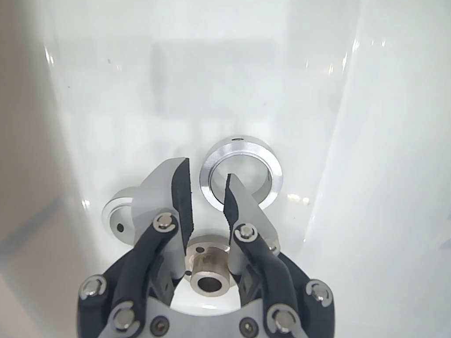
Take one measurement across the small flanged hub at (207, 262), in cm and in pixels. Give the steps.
Real size: about 4.8 cm
Opposite edges: (203, 234), (212, 297)
Size in pixels = sqrt((212 - 203)^2 + (297 - 234)^2) = 64 px
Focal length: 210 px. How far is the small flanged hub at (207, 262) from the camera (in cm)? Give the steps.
Depth = focal length * real size / size in pixels = 210 * 4.8 / 64 = 15.8 cm
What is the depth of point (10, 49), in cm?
10.0
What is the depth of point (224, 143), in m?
0.126
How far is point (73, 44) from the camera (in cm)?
11.4
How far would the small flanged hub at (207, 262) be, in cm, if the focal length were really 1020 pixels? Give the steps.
Depth = focal length * real size / size in pixels = 1020 * 4.8 / 64 = 76.5 cm
